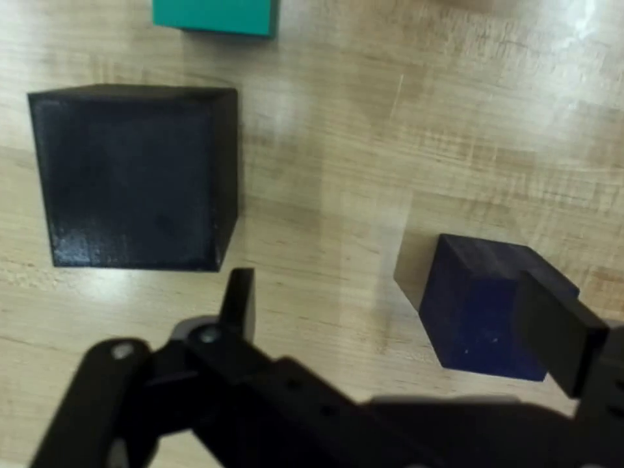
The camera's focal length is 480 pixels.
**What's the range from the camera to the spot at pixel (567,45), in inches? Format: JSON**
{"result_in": 8.8}

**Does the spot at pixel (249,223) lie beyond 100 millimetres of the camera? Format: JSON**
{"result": true}

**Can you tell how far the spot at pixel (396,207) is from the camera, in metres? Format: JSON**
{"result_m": 0.251}

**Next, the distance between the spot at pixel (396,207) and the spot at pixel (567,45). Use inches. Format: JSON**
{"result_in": 4.2}

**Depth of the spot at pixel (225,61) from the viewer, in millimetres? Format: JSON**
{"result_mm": 225}

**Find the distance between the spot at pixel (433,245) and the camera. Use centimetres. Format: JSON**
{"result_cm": 25.8}

